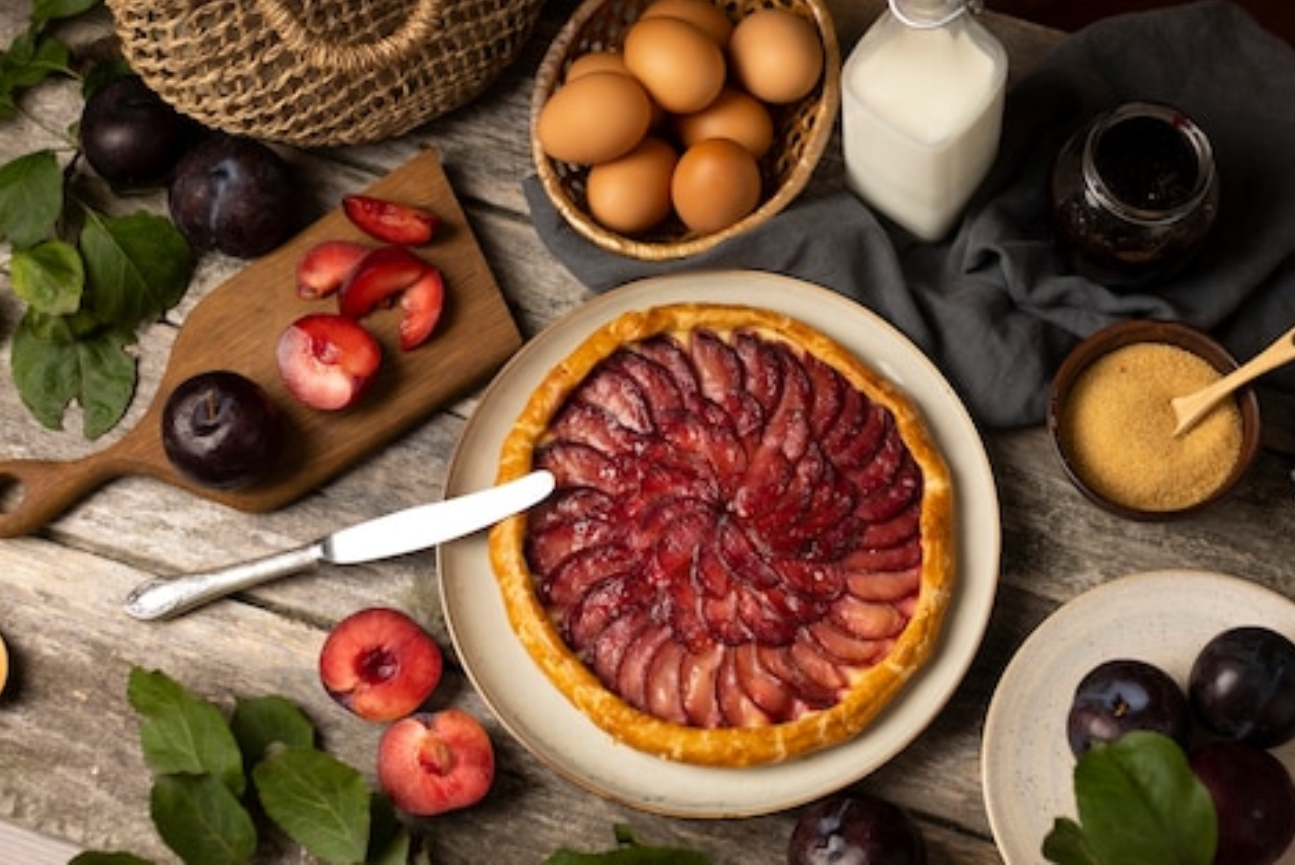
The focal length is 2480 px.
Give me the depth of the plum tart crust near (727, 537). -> 125.3 centimeters
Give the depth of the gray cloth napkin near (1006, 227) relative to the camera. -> 130.6 centimeters
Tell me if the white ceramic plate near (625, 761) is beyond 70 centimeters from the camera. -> yes
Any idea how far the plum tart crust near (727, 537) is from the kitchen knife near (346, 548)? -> 19.2 centimeters
